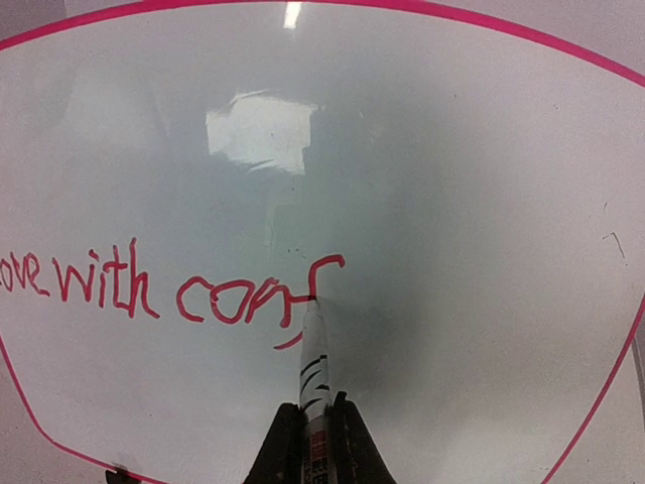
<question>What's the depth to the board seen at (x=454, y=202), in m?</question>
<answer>Around 0.140 meters.</answer>
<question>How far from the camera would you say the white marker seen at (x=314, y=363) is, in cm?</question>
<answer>Around 11.1 centimeters.</answer>
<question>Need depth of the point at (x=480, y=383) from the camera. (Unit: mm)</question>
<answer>Roughly 169 millimeters.</answer>
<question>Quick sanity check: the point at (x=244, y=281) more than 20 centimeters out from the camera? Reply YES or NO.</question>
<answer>NO</answer>
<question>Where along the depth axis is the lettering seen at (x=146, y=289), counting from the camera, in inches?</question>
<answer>6.2 inches, roughly.</answer>
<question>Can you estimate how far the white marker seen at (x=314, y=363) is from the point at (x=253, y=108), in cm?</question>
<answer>Just about 10.0 centimeters.</answer>
